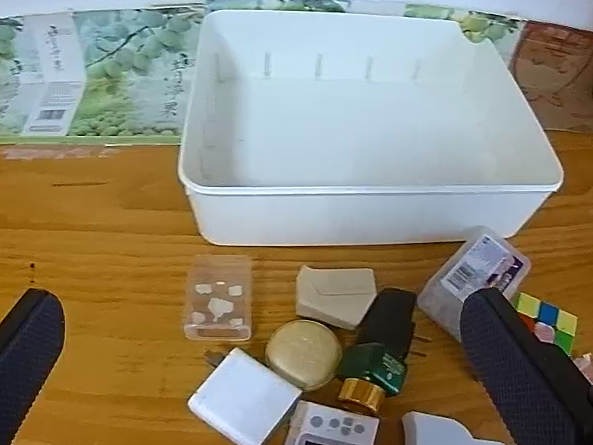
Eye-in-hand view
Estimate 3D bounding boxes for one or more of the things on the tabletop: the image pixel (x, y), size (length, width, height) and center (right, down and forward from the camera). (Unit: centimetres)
dark green bottle: [373, 369]; [9.6, 4.3, 4.4]; [5.8, 8.8, 32.3] cm
clear plastic case: [217, 300]; [7.2, 4.9, 1.6]; [-5.9, 5.4, 35.4] cm
white plastic bin: [300, 128]; [31.4, 24.5, 8.3]; [6.4, -9.3, 42.8] cm

